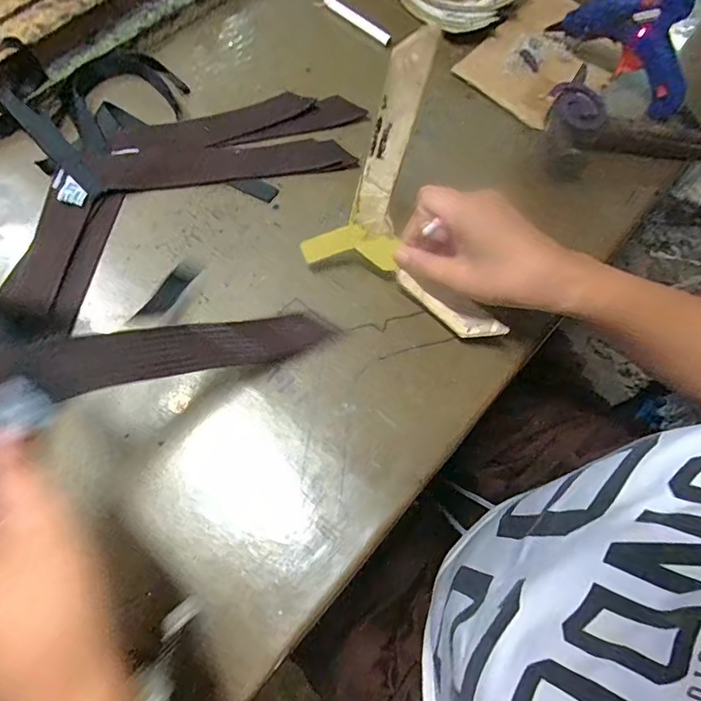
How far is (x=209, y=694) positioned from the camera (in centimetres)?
26.9

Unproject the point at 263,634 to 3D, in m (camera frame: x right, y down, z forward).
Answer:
(-0.055, 0.177, 0.291)

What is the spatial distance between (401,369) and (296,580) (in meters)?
0.17

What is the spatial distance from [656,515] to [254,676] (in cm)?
23.6

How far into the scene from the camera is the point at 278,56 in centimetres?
49.0

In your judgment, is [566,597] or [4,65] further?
[4,65]

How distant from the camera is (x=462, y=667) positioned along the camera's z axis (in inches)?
9.54

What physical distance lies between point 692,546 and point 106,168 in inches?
18.47

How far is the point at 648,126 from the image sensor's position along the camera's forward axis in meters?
0.46

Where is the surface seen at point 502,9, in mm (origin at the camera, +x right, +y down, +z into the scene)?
(151, -339, 502)

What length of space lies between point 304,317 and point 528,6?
42.5cm

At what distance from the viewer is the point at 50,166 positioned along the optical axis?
16.31 inches

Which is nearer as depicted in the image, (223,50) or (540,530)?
(540,530)

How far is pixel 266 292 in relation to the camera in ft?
1.27

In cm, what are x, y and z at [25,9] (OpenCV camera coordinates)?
(-28.8, -30.1, 42.7)

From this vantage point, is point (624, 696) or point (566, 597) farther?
point (566, 597)

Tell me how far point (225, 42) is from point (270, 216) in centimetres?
20.4

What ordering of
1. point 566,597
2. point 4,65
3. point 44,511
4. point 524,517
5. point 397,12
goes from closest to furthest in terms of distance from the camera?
point 44,511, point 566,597, point 524,517, point 4,65, point 397,12

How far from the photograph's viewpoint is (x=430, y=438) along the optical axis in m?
0.35

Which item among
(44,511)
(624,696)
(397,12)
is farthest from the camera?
(397,12)

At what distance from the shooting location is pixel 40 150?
0.42 meters

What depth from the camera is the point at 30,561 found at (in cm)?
17.9
